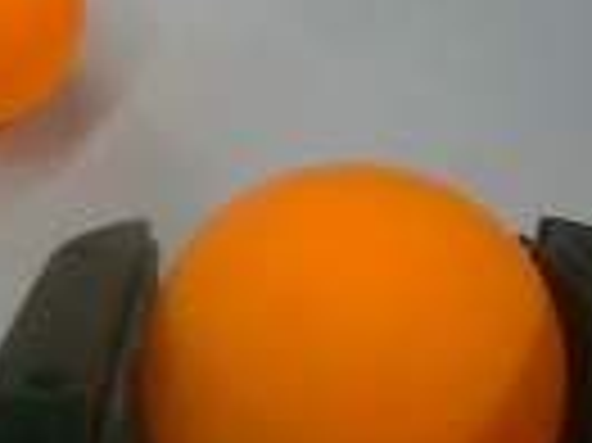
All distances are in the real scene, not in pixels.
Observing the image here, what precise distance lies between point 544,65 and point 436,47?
24mm

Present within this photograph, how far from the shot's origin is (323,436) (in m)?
0.069

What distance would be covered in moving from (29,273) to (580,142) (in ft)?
0.362

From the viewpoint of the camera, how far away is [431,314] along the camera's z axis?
2.78 inches

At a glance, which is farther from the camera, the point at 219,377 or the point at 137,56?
the point at 137,56

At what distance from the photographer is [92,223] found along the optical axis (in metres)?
0.157

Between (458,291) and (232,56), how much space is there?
0.123m

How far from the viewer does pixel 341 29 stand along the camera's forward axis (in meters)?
0.198

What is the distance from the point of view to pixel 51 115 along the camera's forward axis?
0.168 meters

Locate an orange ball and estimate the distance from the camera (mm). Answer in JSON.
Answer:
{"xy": [354, 368], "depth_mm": 69}

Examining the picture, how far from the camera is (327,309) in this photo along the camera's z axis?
0.229 feet

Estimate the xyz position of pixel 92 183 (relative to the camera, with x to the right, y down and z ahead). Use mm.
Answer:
(-34, -6, 162)

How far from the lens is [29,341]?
2.90 inches

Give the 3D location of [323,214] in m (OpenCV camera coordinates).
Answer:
(0.002, 0.000, 0.074)

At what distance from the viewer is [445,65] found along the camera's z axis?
0.199m

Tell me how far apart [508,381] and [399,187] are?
0.017 metres
